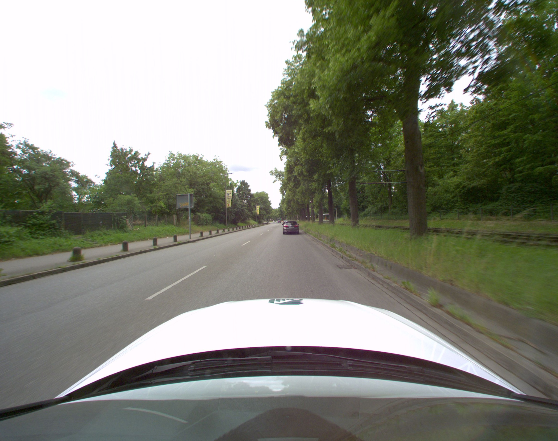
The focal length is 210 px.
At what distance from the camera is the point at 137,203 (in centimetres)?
1848

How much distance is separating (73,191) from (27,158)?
11.7 ft

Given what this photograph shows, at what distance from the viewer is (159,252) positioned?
36.8ft

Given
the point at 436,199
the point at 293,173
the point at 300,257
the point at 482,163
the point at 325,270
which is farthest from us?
the point at 436,199

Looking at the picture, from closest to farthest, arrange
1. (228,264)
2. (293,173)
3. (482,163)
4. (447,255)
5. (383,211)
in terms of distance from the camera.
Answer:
(447,255) → (228,264) → (293,173) → (482,163) → (383,211)

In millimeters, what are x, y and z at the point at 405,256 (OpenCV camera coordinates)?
(3011, 902, 5119)

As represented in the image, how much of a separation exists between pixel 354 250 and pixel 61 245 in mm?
15107

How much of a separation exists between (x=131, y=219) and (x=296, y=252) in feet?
53.8

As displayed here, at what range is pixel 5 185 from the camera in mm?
16001

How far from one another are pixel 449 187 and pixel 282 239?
21.3 m

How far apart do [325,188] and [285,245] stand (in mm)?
12166

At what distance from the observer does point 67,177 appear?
1979cm

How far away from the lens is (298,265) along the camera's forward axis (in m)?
7.06

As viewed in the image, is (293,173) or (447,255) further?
(293,173)

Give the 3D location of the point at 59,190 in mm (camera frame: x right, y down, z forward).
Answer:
(-16969, -2138, 15860)

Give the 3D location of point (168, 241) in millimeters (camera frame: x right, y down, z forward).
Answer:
(-8717, 1697, 15897)

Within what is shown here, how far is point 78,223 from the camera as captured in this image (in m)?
13.5

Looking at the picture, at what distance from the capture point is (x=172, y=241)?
16.6 meters

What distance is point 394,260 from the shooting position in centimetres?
537

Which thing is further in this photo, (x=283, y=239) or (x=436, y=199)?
(x=436, y=199)

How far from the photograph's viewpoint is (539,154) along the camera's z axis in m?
16.3

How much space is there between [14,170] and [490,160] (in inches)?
1501

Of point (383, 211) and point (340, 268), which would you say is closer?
point (340, 268)
